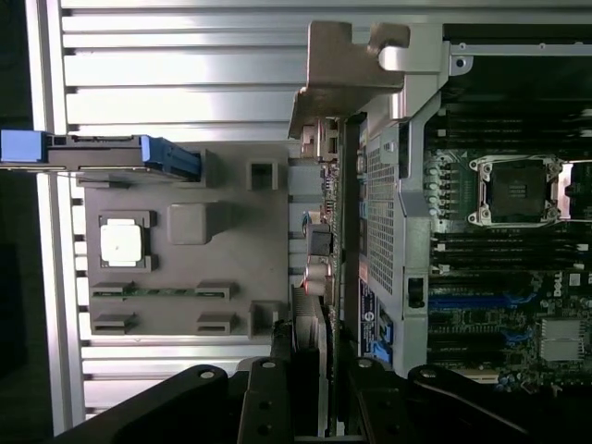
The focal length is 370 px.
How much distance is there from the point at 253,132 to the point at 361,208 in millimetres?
139

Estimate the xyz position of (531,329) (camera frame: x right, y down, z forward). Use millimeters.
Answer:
(252, 110, 384)

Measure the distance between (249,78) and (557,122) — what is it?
0.320 meters

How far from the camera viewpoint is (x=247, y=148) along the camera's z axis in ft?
1.261

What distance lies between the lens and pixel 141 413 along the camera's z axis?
0.265ft

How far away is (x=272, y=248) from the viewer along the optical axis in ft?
1.288

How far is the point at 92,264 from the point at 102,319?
0.060m

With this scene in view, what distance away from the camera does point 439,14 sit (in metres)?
0.378

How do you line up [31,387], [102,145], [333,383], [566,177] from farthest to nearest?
[31,387]
[566,177]
[102,145]
[333,383]

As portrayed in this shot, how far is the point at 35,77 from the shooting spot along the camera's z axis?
38.4cm

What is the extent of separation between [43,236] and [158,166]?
0.773ft

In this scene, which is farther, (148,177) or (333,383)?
(148,177)

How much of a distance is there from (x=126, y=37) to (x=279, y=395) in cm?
41.9

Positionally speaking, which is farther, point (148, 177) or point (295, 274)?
point (295, 274)

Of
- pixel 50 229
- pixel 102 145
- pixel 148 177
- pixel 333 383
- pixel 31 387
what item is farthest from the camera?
pixel 31 387

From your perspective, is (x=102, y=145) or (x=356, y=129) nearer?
(x=102, y=145)

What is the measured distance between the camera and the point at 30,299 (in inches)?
49.15

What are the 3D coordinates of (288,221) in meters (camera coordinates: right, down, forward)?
(-0.008, -0.005, 0.393)

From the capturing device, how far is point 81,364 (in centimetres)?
41.0

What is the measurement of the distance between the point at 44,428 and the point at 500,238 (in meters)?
1.598

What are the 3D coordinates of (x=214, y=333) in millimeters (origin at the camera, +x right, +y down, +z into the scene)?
(-83, 110, 374)

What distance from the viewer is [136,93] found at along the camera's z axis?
15.21 inches

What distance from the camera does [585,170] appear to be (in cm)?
37.5
